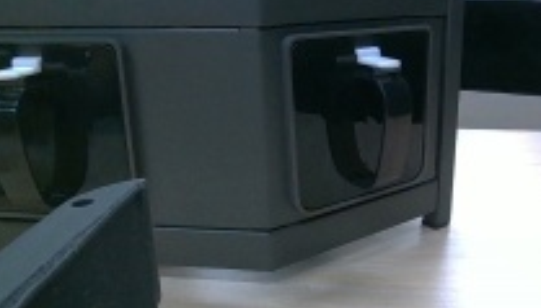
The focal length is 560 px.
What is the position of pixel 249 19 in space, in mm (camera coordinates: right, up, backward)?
(-5, 38, -165)

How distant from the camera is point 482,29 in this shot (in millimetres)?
940

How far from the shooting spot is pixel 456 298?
18.9 centimetres

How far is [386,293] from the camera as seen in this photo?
196 mm

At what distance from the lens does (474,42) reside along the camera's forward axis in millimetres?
958

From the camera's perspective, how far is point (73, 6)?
18.9cm

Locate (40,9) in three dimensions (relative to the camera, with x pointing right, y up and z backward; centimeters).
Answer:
(-7.2, 4.6, -19.3)

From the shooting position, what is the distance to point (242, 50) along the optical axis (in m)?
0.17

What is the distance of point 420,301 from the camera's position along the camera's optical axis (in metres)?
0.19

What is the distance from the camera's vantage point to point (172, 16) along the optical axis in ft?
0.58

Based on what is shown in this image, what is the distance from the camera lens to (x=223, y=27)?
6.67 inches
